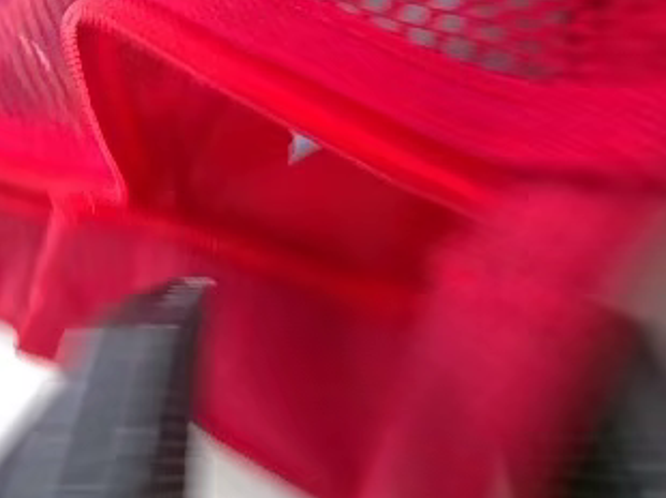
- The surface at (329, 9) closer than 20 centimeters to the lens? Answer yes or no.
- Yes
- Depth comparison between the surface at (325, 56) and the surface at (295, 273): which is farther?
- The surface at (295, 273)
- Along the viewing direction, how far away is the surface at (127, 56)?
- 11.9 centimeters
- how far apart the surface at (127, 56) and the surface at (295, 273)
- 4.0 centimeters
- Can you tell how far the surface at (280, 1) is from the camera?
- 10.5 centimeters
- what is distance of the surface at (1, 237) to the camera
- 21.1 centimeters
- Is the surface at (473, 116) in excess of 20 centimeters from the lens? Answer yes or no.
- No
